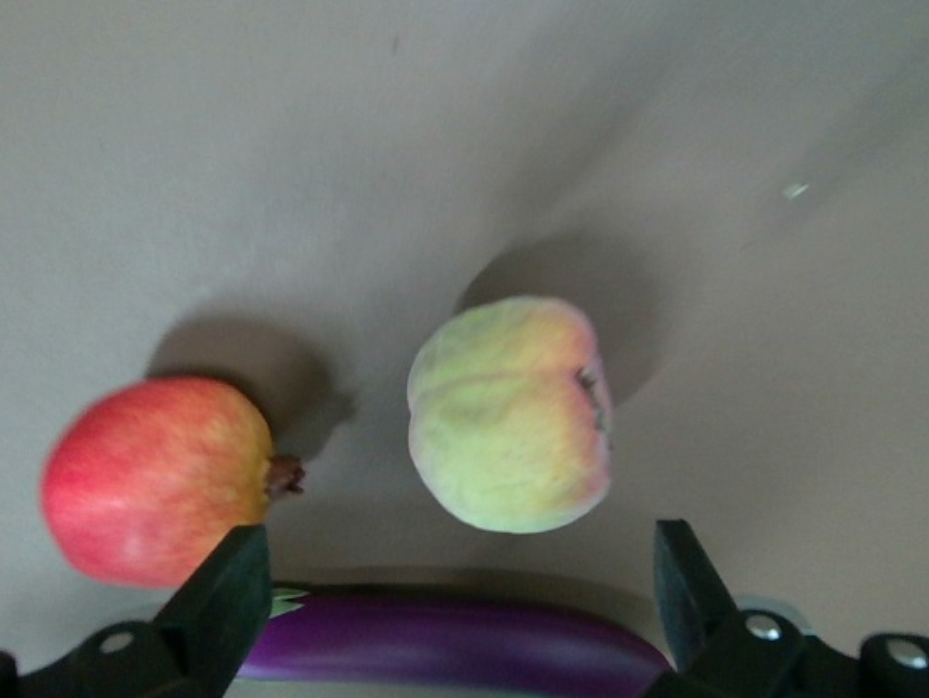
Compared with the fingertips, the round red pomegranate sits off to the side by 4.0in to the left.
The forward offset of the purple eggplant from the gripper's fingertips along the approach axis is 4.7in.
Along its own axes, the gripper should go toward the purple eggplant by 1.7in to the left and 4.3in down.
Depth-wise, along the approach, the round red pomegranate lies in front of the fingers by 2.0in.
